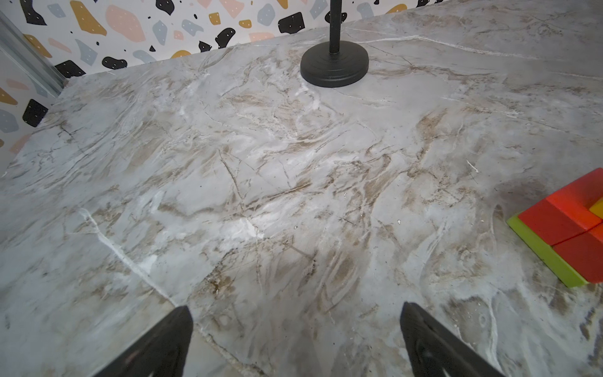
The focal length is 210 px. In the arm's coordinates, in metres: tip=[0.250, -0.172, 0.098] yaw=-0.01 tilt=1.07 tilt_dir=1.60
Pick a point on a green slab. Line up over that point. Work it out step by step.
Green slab: pixel (541, 253)
Where the gripper would land: (304, 335)
Offset right in the image ≈ 0.201 m
Offset up in the image ≈ 0.052 m
Image right, in the arm's axes = (cos(yaw), sin(yaw)) = (cos(-0.01), sin(-0.01)) = (1.000, -0.010)
Image up, in the arm's axes = (-sin(yaw), cos(yaw)) = (0.010, 1.000)
Move = offset right × image right + offset up × image up = 0.201 × (1.000, -0.010) + 0.052 × (0.010, 1.000) = (0.202, 0.050) m
New position = tip + move = (0.250, -0.172) + (0.202, 0.050) = (0.452, -0.122) m
Length of the move = √(0.202² + 0.050²) = 0.208 m
Lined up before moving (within 0.02 m)? 0.208 ≥ 0.02, so no
